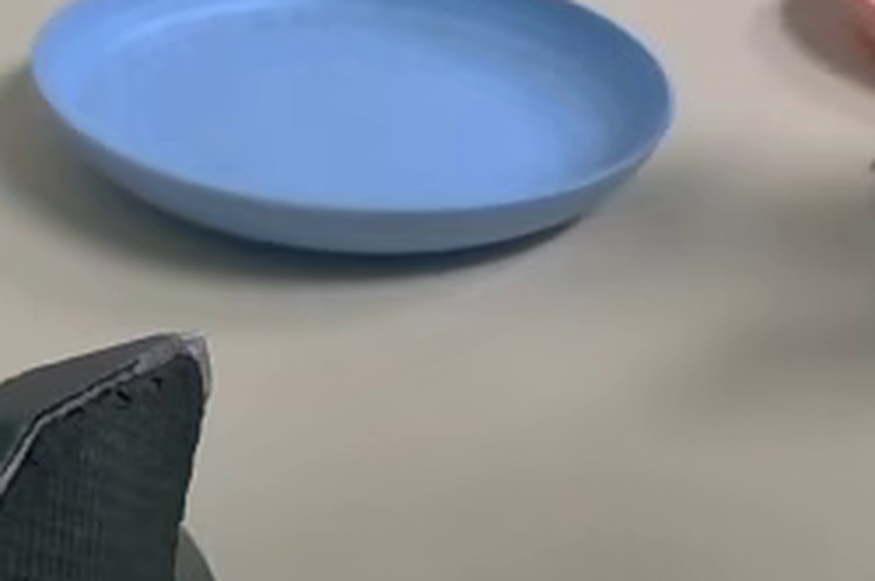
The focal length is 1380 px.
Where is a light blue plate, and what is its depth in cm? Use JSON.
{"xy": [299, 99], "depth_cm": 43.6}
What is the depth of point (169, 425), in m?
0.095
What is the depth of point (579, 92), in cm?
45.8
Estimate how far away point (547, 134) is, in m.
0.435
